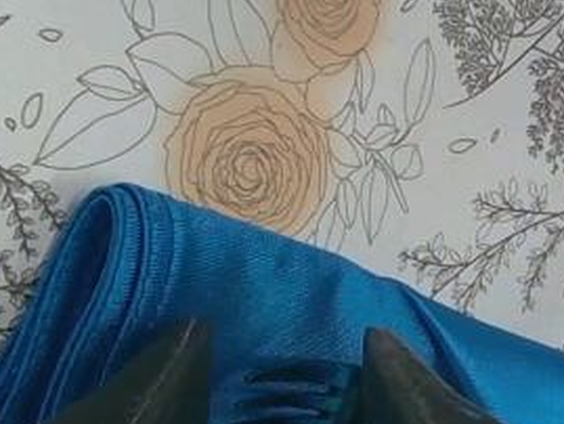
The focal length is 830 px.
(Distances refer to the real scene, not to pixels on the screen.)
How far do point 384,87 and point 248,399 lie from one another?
3.04 inches

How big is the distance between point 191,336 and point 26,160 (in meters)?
0.047

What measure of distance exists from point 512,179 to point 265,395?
0.091 metres

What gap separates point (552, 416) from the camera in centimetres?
20.4

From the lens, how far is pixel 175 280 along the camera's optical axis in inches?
5.95

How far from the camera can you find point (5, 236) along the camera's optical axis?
15.0 centimetres

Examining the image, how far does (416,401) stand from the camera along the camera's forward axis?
102 mm

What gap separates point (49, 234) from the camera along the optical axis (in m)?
0.154

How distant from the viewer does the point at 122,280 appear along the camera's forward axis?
146 millimetres

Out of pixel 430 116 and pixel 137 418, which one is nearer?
pixel 137 418

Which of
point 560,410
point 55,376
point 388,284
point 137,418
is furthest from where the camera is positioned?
point 560,410

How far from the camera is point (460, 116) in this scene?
0.203m

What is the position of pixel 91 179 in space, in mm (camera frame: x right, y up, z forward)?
(-36, 6, 157)

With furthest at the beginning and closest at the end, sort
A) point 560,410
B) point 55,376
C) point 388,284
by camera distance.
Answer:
point 560,410
point 388,284
point 55,376

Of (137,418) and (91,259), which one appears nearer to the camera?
(137,418)

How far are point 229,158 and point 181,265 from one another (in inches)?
1.17

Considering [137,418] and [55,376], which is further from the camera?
[55,376]

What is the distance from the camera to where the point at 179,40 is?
164 millimetres

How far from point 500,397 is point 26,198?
0.117m

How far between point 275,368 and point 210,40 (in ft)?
0.222

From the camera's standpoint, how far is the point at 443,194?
0.203 meters

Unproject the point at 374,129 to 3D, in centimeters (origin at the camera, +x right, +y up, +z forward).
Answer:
(2.1, 1.9, 19.0)

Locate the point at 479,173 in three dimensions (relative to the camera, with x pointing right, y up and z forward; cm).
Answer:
(5.0, 1.0, 20.8)
